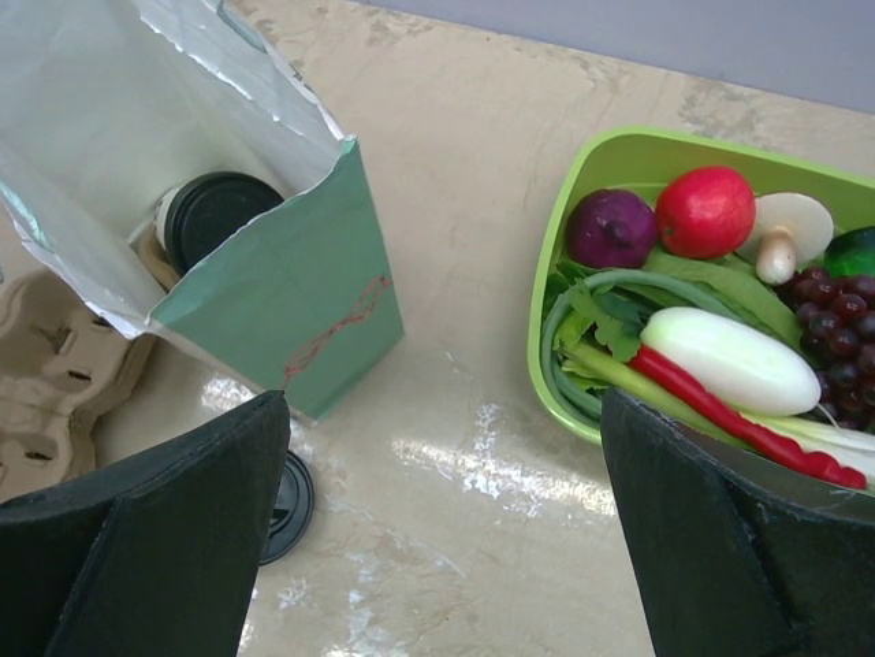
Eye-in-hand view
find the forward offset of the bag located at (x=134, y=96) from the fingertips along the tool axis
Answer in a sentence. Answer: Depth-wise, along the approach, the bag located at (x=134, y=96) lies in front of the fingers by 10.4 inches.
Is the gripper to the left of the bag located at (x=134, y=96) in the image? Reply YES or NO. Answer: NO
